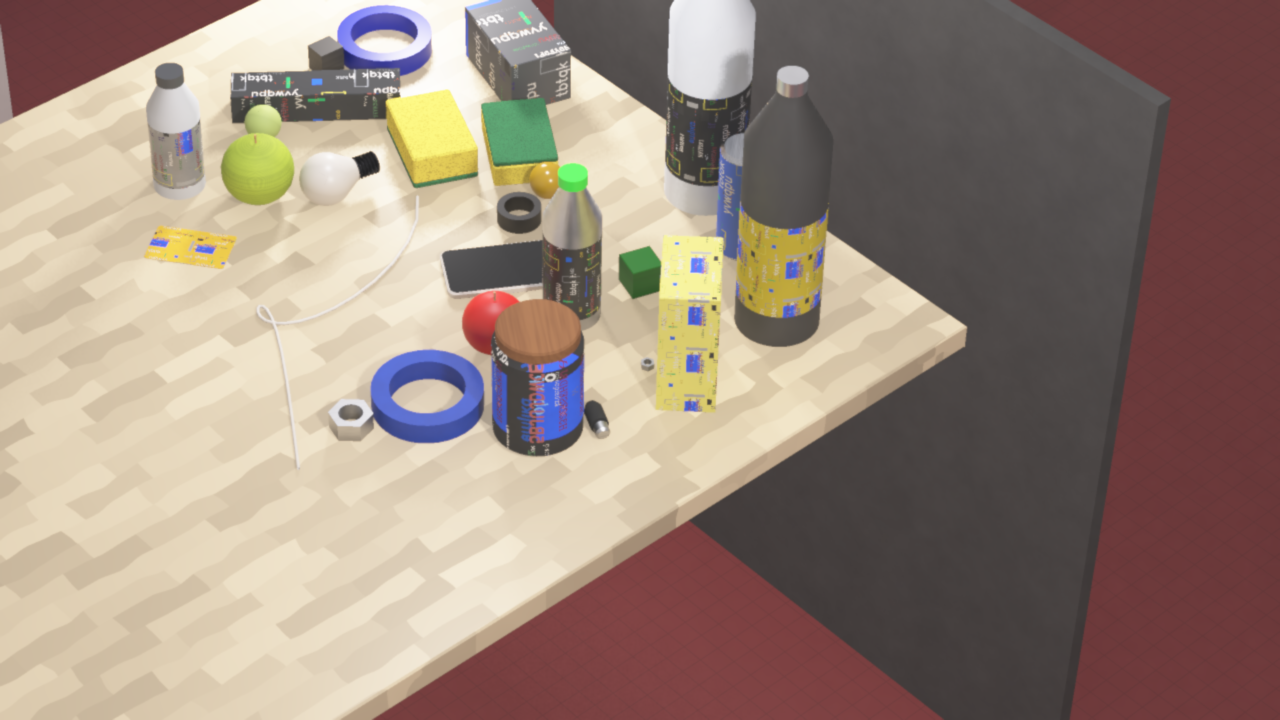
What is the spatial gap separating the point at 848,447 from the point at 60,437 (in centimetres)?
121.1

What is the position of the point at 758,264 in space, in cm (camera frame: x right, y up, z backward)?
(11.8, 9.5, -322.9)

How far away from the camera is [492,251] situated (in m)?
3.383

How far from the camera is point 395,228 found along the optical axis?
3.420m

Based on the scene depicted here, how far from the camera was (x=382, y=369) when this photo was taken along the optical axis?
10.559 feet

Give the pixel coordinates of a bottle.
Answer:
[175,135]

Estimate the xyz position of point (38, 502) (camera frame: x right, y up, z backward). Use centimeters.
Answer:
(-57.6, -13.6, -310.2)

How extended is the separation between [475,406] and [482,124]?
46.5cm

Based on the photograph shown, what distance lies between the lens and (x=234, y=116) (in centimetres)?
354.1

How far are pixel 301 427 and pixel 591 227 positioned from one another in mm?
349

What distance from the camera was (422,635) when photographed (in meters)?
2.983

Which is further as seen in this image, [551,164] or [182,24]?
[182,24]

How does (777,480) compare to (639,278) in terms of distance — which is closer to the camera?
(639,278)

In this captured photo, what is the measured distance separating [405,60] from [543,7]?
1.726 m

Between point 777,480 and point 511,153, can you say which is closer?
point 511,153

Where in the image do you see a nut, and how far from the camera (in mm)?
(351,427), 3162 mm

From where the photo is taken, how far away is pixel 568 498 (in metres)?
3.122

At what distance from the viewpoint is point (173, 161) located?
3.413 meters

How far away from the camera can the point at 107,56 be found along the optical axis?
17.022 ft
